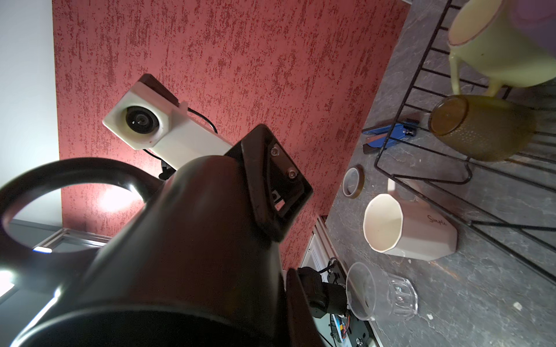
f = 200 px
Prompt: left/right distance from the fingertips to the pale green mug @ <495, 51>
In cm, please. No need to be exact. Return JSON. Positive means right.
Response: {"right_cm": 24}

Prompt: How far forward until the jaws are level with the pale green mug @ <495, 51>, in cm? No need to be exact. Return JSON.
Response: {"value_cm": 17}

